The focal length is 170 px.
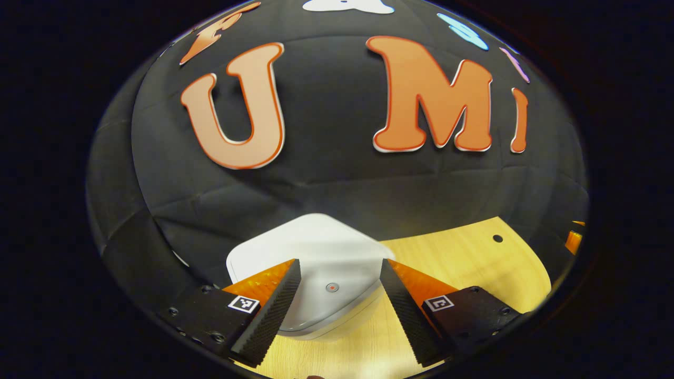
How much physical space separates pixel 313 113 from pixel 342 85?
0.281ft

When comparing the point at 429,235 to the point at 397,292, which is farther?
the point at 429,235

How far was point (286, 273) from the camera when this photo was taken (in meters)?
0.119

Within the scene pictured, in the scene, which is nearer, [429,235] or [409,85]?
[409,85]

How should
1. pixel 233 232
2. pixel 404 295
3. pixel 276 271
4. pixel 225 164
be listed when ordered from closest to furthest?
pixel 404 295, pixel 276 271, pixel 225 164, pixel 233 232

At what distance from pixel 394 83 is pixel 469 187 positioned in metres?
0.408

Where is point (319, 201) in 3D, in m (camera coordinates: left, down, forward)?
(0.046, 0.021, 0.425)

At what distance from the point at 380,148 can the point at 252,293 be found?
0.340 meters

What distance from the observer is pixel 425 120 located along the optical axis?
0.290 meters

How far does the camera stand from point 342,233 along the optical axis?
11.26 inches

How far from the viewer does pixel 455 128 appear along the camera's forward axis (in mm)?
294

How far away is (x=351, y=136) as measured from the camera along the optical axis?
319 mm

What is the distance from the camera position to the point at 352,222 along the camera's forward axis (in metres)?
0.481

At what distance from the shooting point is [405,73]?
22.8 centimetres

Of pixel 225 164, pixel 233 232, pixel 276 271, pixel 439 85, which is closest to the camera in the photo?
pixel 276 271

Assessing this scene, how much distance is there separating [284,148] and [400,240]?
1.663 ft

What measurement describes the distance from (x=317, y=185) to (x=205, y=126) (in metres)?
0.344

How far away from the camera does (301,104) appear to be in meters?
0.275

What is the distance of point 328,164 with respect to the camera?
0.358 meters

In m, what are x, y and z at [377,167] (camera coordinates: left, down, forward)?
(-0.089, -0.067, 0.366)

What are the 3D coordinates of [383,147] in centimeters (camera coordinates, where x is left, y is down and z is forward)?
(-9.5, -11.0, 32.9)

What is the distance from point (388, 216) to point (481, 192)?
34.9 centimetres
